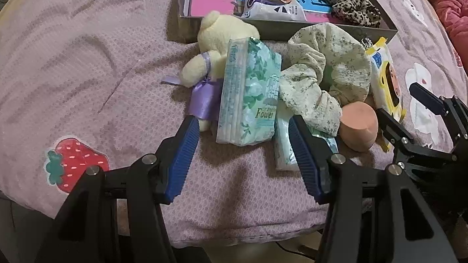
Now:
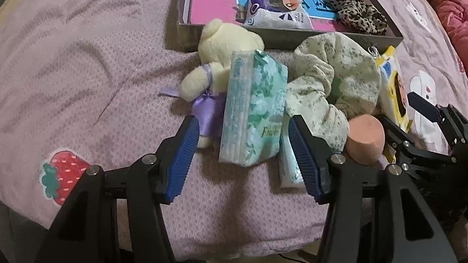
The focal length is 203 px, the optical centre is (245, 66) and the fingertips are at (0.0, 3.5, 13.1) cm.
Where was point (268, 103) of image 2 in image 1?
[261, 85]
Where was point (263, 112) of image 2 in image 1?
[257, 94]
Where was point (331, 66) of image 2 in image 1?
[322, 54]
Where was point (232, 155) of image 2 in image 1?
[229, 135]
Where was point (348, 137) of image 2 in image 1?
[340, 122]
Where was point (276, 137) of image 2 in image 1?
[271, 119]
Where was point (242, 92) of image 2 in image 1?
[237, 76]
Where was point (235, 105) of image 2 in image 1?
[231, 87]
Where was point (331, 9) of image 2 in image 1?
[326, 3]
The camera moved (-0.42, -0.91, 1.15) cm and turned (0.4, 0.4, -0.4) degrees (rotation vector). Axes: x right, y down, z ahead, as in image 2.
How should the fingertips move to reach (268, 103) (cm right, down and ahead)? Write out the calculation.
Match in image 1: (261, 85)
Lens distortion: small
Without the rotation = (261, 85) rotated by (-0.4, -0.4, 0.4) degrees = (259, 87)
Shift in y = 87 - 103 = -16 px
Pixels from centre = 87 - 66 = 21 px
Depth = (focal length × move down - pixels from centre × move ahead) / shift = (203 × (-0.91) - 21 × 1.15) / (-16) = (-184.73 - 24.15) / (-16) = -208.88 / (-16) = 13.1 cm
Right of the camera = (x - centre x) × depth / focal length = (268 - 245) × 13.1 / 203 = 1.5 cm
Down from the camera = (y - centre y) × depth / focal length = (103 - 66) × 13.1 / 203 = 2.4 cm
Offset = (right, down, depth) - fingertips = (1.5, 2.4, 13.1) - (0.0, 3.5, 13.1) = (1.5, -1.1, 0.0) cm
Between the fingers? maybe
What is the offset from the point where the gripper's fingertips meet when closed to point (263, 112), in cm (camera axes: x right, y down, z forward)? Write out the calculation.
Match in image 1: (257, 94)
Lens distortion: too large to triangulate
Estimated depth ≈ 12.5 cm
Right of the camera = (x - centre x) × depth / focal length = (263 - 245) × 12.5 / 203 = 1.1 cm
Down from the camera = (y - centre y) × depth / focal length = (112 - 66) × 12.5 / 203 = 2.8 cm
Offset = (right, down, depth) - fingertips = (1.1, 2.8, 12.5) - (0.0, 3.5, 13.1) = (1.1, -0.7, -0.6) cm
Between the fingers? yes
